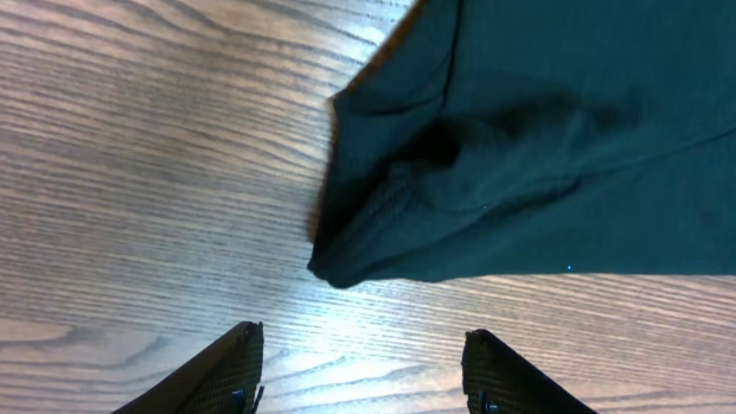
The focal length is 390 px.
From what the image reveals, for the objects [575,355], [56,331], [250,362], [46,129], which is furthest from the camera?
[575,355]

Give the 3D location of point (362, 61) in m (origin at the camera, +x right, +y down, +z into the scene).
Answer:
(-0.003, -0.062, 0.162)

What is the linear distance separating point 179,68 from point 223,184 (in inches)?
1.98

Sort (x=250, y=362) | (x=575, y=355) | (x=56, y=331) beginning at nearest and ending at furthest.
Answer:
(x=250, y=362) → (x=56, y=331) → (x=575, y=355)

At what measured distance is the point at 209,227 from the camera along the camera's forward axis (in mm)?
177

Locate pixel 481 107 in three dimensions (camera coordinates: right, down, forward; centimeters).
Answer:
(5.0, -4.4, 16.8)

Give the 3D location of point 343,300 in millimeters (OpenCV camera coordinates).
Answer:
(-13, 49, 200)

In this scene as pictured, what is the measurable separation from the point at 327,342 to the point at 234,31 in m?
0.16

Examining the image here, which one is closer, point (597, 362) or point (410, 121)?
point (410, 121)

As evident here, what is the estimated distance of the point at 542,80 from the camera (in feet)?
0.55

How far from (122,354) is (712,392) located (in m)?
0.38

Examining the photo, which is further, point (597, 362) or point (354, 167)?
point (597, 362)

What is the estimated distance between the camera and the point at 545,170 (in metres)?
0.17

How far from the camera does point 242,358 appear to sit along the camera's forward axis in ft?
0.27

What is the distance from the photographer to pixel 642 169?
7.48 inches

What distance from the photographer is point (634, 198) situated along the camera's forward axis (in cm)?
19.3

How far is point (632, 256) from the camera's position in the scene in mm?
204

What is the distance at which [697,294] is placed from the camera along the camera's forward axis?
23.4cm

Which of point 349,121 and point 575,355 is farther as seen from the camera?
point 575,355

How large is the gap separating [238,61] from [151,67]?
0.113 feet

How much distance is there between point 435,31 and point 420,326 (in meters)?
0.15

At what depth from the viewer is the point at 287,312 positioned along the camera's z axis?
0.648 feet

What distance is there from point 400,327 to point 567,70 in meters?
0.15
